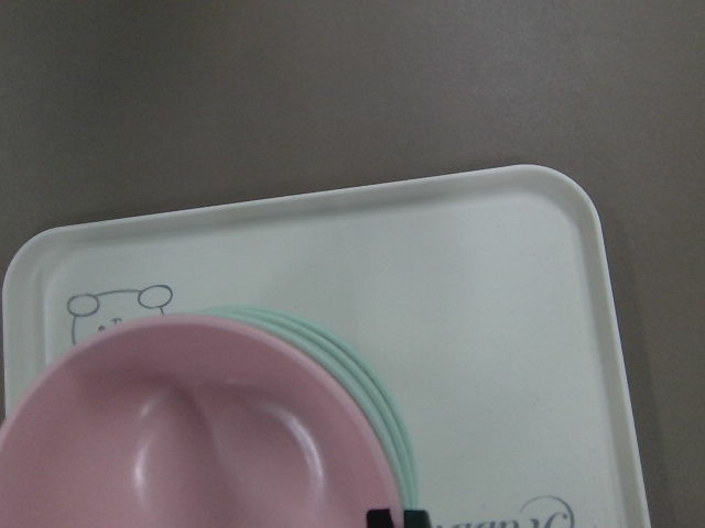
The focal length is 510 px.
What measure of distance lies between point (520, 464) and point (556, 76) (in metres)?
0.196

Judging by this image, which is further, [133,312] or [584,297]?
[133,312]

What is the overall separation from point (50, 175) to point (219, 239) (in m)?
0.109

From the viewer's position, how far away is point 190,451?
9.02 inches

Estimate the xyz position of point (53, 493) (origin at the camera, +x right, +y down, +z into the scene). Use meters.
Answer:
(-0.121, 0.093, 0.204)

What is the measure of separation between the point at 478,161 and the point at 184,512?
0.218m

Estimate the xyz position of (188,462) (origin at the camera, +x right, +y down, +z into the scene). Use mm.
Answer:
(-74, 90, 229)

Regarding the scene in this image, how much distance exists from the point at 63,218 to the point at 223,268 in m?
0.099

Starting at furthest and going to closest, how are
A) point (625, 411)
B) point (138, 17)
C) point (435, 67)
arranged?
point (138, 17) → point (435, 67) → point (625, 411)

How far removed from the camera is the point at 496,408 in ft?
0.811

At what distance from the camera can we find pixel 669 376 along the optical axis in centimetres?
24.1

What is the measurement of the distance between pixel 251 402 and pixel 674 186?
22.8cm

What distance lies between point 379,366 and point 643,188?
0.158 meters

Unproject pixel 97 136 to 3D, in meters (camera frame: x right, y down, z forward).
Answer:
(-0.146, -0.071, 0.289)

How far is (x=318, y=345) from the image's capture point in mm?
251

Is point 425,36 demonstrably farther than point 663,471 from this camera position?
Yes

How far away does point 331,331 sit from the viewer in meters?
0.259

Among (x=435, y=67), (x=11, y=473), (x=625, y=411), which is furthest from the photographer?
(x=435, y=67)

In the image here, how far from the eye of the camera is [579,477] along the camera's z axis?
23.9 cm

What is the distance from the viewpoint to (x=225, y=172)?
27.8 cm

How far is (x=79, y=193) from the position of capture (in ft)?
0.940

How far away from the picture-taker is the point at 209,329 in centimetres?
20.0

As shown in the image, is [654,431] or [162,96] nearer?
[654,431]
